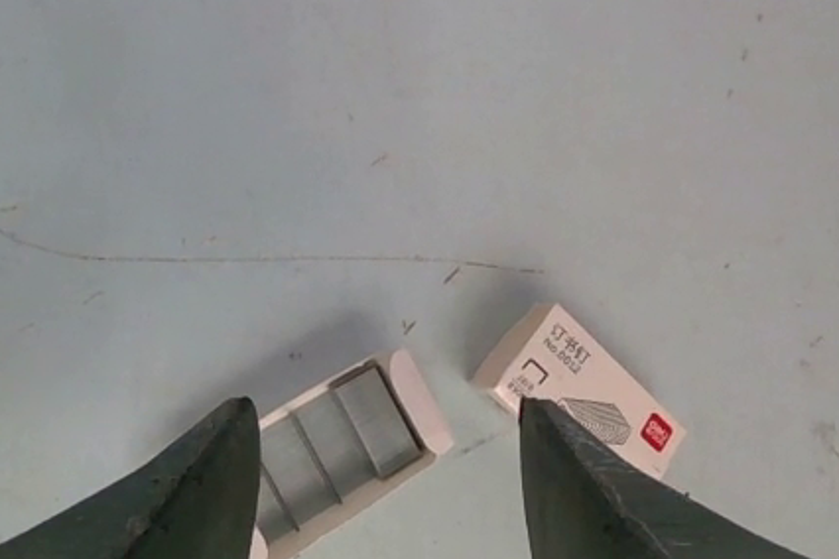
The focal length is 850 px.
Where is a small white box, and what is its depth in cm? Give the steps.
Location: (550, 363)
Edge pixels: (506, 336), (666, 464)
Size in the image = √((666 − 506)² + (464 − 336)²) = 205 px
Actual size ≈ 5.7 cm
Distance = focal length × actual size ÷ size in the image = 850 × 5.7 ÷ 205 = 23.6 cm
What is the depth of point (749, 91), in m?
0.274
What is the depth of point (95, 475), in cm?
20.4
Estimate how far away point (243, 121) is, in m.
0.222
